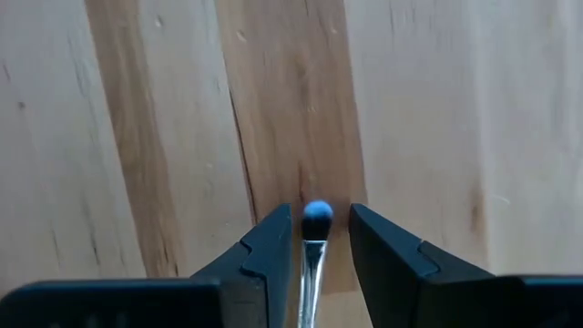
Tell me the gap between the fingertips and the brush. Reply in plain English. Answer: About 0.1 inches.
